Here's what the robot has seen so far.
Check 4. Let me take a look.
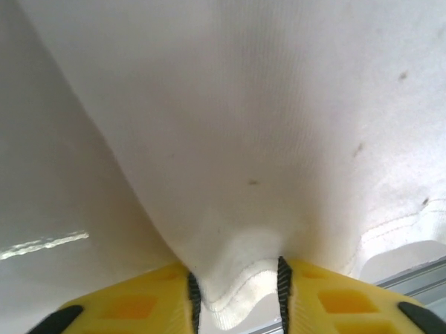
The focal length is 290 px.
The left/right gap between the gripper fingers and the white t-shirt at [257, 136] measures 0.4 centimetres right.
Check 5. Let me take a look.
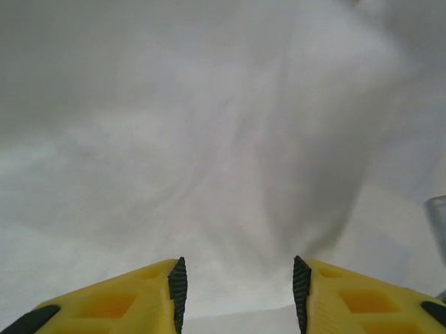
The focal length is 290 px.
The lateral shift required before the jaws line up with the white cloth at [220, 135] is 1.1 centimetres left.
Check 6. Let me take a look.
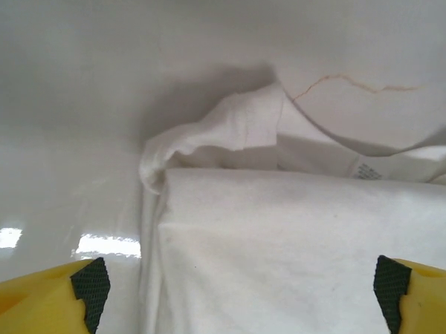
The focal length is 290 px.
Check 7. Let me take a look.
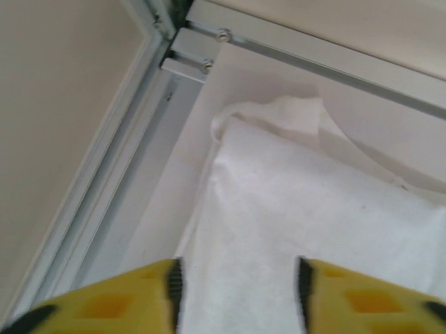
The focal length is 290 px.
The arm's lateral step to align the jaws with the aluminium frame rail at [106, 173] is 10.3 centimetres left.
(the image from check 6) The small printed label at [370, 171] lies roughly 13.3 centimetres from the fingertips.
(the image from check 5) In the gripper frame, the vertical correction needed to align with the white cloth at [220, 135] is 1.0 centimetres up.
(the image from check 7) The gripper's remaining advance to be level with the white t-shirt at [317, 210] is 9.5 centimetres.
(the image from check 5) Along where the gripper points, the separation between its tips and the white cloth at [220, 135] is 10.1 centimetres.
